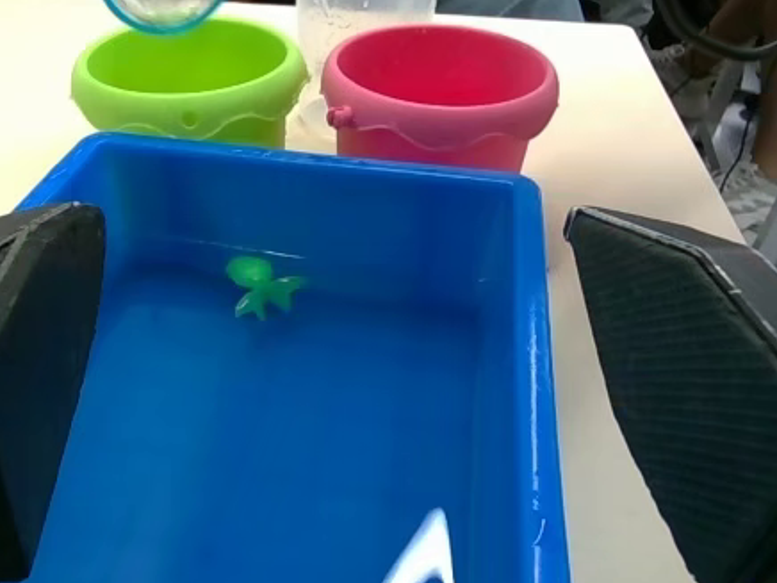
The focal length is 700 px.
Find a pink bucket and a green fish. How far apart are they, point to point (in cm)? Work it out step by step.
Pink bucket: pixel (400, 107), depth ≈ 30.4 cm
Green fish: pixel (250, 271), depth ≈ 31.1 cm
Offset across the image ≈ 9.7 cm
Depth offset = 31.1 − 30.4 = 0.7 cm
Distance = √(offset across the image² + depth offset²) = √(9.7² + 0.7²) = 9.7 cm
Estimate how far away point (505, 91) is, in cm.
35.9
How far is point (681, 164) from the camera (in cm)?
42.6
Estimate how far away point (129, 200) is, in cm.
31.4
